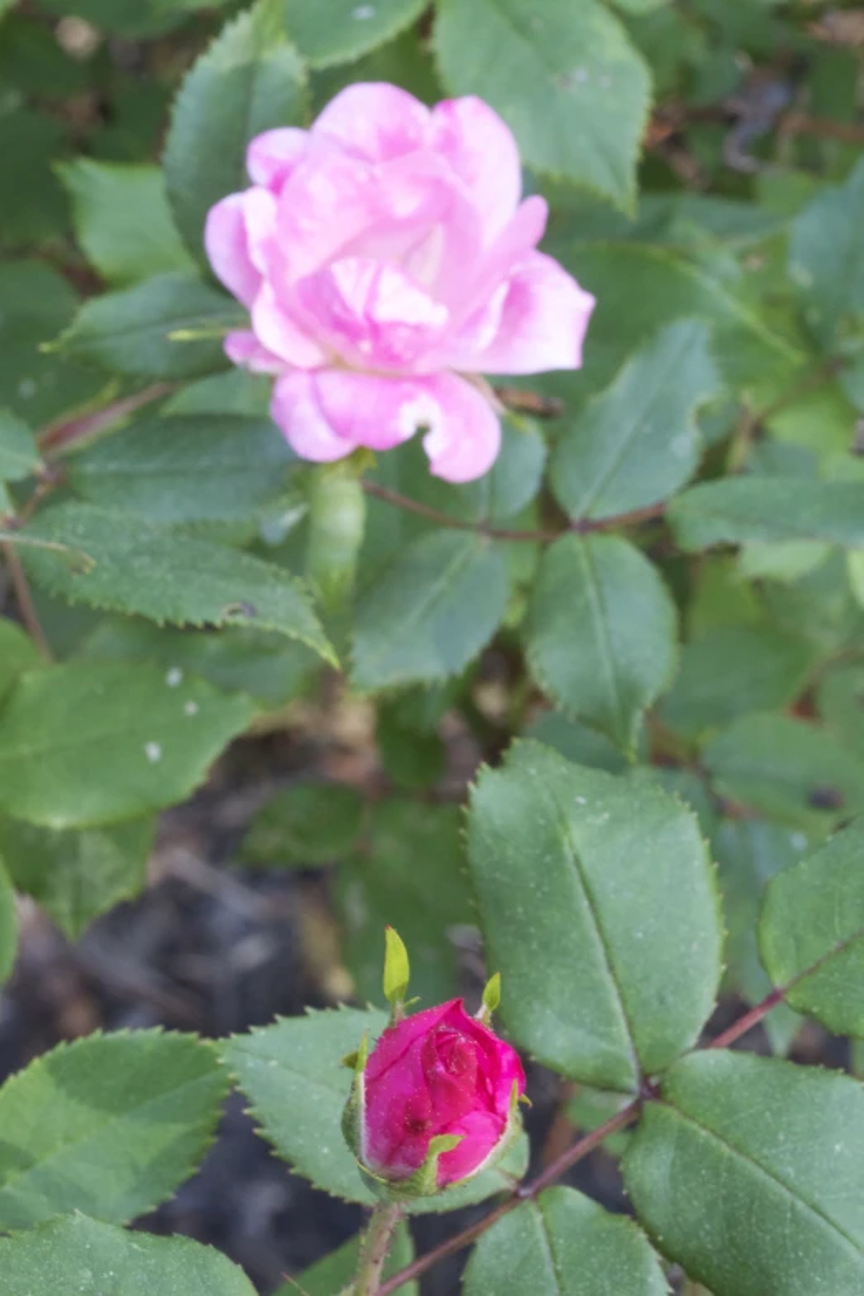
1. How far apart, point to point, are the pink rose bloom at (394, 277) and the green leaf at (595, 914)?
3.9 inches or so.
2. What distance is the red rose bud from the camera at?
Estimated at 9.0 inches.
3. Tell me how wide the pink rose bloom at (394, 277) is.
2.4 inches wide.
4. is the red rose bud thinner than 1.7 inches across
True or false?
true
5. Report the depth value at the green leaf at (595, 914).
Maybe 10.8 inches.
6. In the real world, how long is the green leaf at (595, 914)?
Roughly 2.0 inches at its longest.
7. I'm wondering whether the green leaf at (595, 914) is less wide than 2 inches. True or false?
true
8. what depth is the rose petal at (373, 313) at
10.9 inches from the camera.
